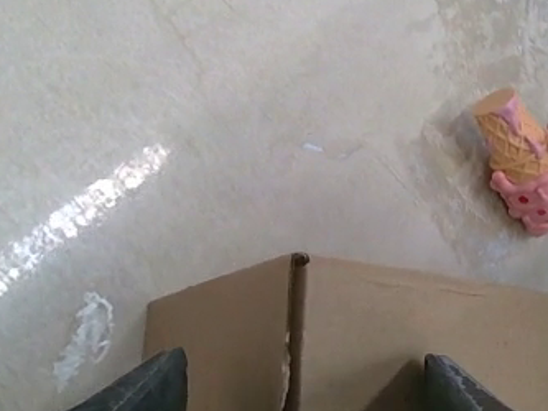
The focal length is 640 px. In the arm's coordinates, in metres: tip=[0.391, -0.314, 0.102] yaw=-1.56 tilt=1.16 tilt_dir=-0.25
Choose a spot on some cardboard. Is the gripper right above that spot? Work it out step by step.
Cardboard: at (306, 346)
Spot straight below the gripper: (302, 365)
Error right in the image ≈ -0.008 m
Error up in the image ≈ 0.002 m
Image right, in the arm's axes = (cos(yaw), sin(yaw)) = (cos(-1.56), sin(-1.56)) = (0.011, -1.000)
Image up, in the arm's axes = (-sin(yaw), cos(yaw)) = (1.000, 0.011)
Move = error right · image right + error up · image up = -0.008 · (0.011, -1.000) + 0.002 · (1.000, 0.011) = (0.002, 0.008) m
Target = tip + move = (0.391, -0.314) + (0.002, 0.008) = (0.393, -0.306) m
Distance to move = √(0.002² + 0.008²) = 0.008 m
Lined up (within 0.02 m)? 0.008 < 0.02, so yes
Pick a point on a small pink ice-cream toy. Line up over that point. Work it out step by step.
Small pink ice-cream toy: at (534, 171)
Spot straight below the gripper: (302, 365)
Error right in the image ≈ 0.149 m
Error up in the image ≈ 0.097 m
Image right, in the arm's axes = (cos(yaw), sin(yaw)) = (cos(-1.56), sin(-1.56)) = (0.011, -1.000)
Image up, in the arm's axes = (-sin(yaw), cos(yaw)) = (1.000, 0.011)
Move = error right · image right + error up · image up = 0.149 · (0.011, -1.000) + 0.097 · (1.000, 0.011) = (0.099, -0.148) m
Target = tip + move = (0.391, -0.314) + (0.099, -0.148) = (0.490, -0.462) m
Distance to move = √(0.099² + (-0.148)²) = 0.178 m
Lined up before the move (within 0.02 m)? 0.178 ≥ 0.02, so no
